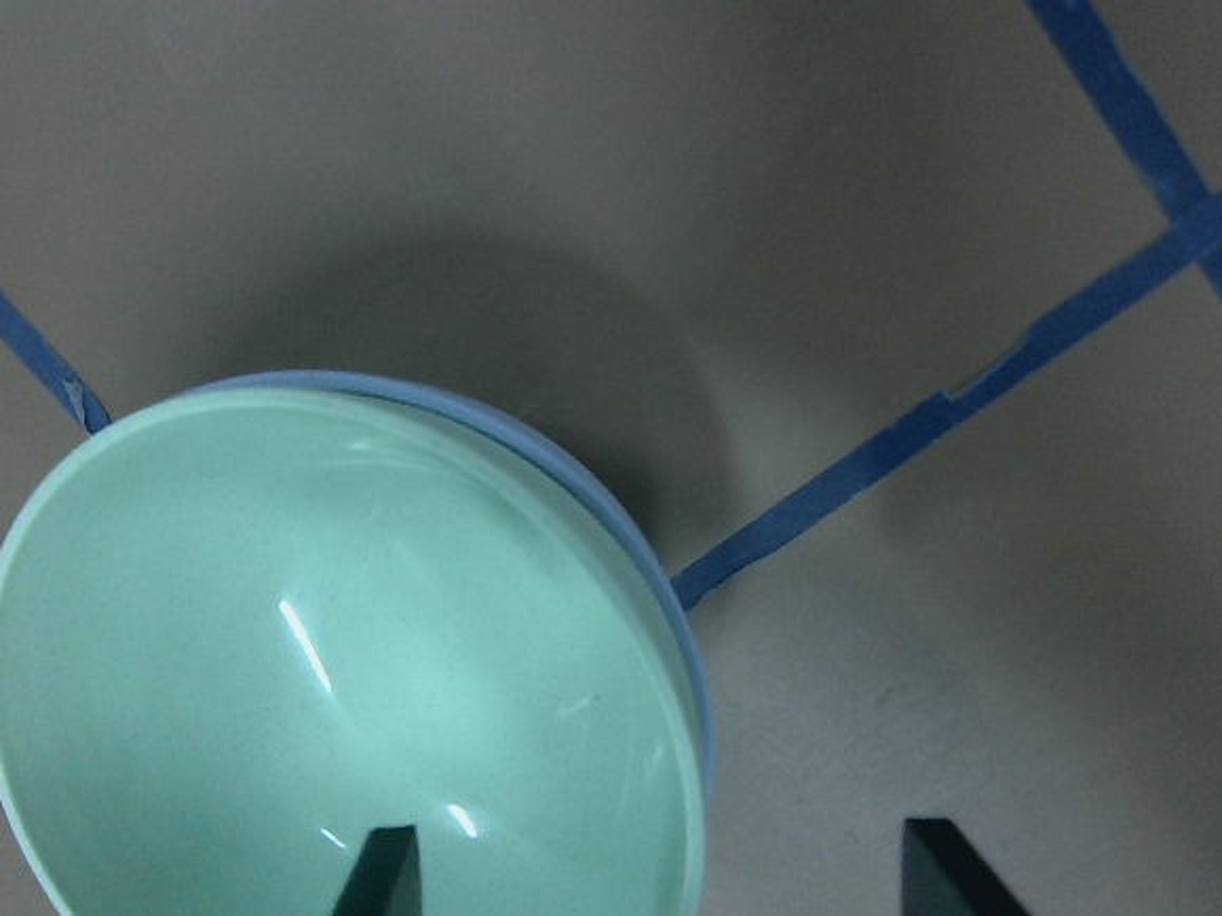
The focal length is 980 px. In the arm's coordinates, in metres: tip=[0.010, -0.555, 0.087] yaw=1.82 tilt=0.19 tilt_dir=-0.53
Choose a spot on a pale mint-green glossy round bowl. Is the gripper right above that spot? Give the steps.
Pale mint-green glossy round bowl: at (294, 621)
Going straight down, the gripper lands at: (680, 634)
Offset right in the picture ≈ -0.100 m
Offset up in the picture ≈ 0.006 m
Picture right, in the arm's axes = (cos(yaw), sin(yaw)) = (cos(1.82), sin(1.82)) = (-0.247, 0.969)
Picture up, in the arm's axes = (-sin(yaw), cos(yaw)) = (-0.969, -0.247)
Move = offset right · picture right + offset up · picture up = -0.100 · (-0.247, 0.969) + 0.006 · (-0.969, -0.247) = (0.019, -0.098) m
Target = tip + move = (0.010, -0.555) + (0.019, -0.098) = (0.029, -0.653) m
Distance to move = √(0.019² + (-0.098)²) = 0.100 m
Lined up (within 0.02 m)? 0.100 ≥ 0.02, so no
